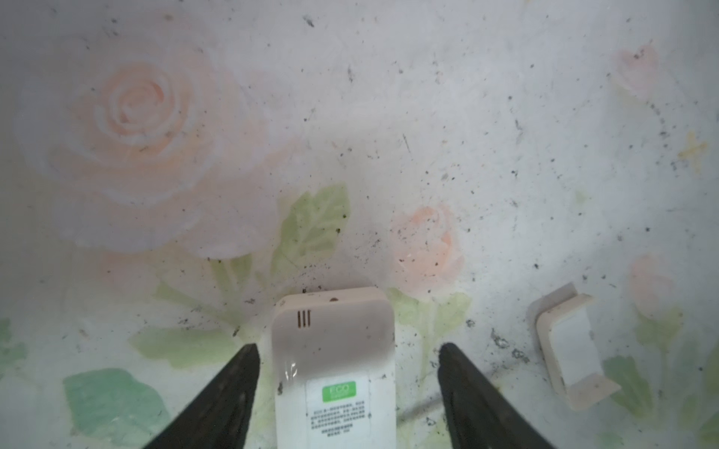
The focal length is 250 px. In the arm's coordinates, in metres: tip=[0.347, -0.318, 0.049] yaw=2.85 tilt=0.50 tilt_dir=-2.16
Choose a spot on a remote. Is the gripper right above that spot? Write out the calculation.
Remote: at (330, 334)
Spot straight below the gripper: (343, 342)
Gap right in the picture ~ -0.005 m
Gap up in the picture ~ 0.004 m
Picture right, in the arm's axes = (cos(yaw), sin(yaw)) = (cos(2.85), sin(2.85)) = (-0.958, 0.287)
Picture up, in the arm's axes = (-sin(yaw), cos(yaw)) = (-0.287, -0.958)
Move = gap right * picture right + gap up * picture up = -0.005 * (-0.958, 0.287) + 0.004 * (-0.287, -0.958) = (0.004, -0.005) m
Goal = tip + move = (0.347, -0.318) + (0.004, -0.005) = (0.351, -0.323) m
Distance to move = sqrt(0.004**2 + (-0.005)**2) = 0.006 m
Lined up (within 0.02 m)? 0.006 < 0.02, so yes
